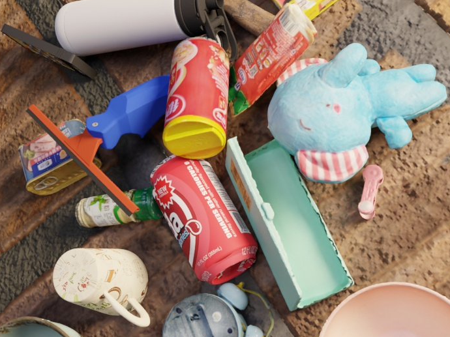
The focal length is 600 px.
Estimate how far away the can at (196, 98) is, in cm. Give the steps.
Endpoints: (205, 37), (192, 158)
Actual span ≈ 13.5 cm
Span in the image = √((205 - 192)² + (158 - 37)²) = 122 px
Distance from the camera = focal length × actual span / span in the image = 600 × 13.5 / 122 = 66.4 cm
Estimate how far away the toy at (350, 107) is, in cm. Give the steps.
Endpoints: (287, 151), (430, 64)
Actual span ≈ 17.2 cm
Span in the image = √((430 - 287)² + (151 - 64)²) = 167 px
Distance from the camera = focal length × actual span / span in the image = 600 × 17.2 / 167 = 61.8 cm
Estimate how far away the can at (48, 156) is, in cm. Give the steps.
Endpoints: (61, 123), (60, 190)
Actual span ≈ 8.5 cm
Span in the image = √((61 - 60)² + (190 - 123)²) = 67 px
Distance from the camera = focal length × actual span / span in the image = 600 × 8.5 / 67 = 76.1 cm
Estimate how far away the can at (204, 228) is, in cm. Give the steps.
Endpoints: (166, 158), (236, 277)
Actual span ≈ 15.4 cm
Span in the image = √((236 - 166)² + (277 - 158)²) = 138 px
Distance from the camera = focal length × actual span / span in the image = 600 × 15.4 / 138 = 67.0 cm
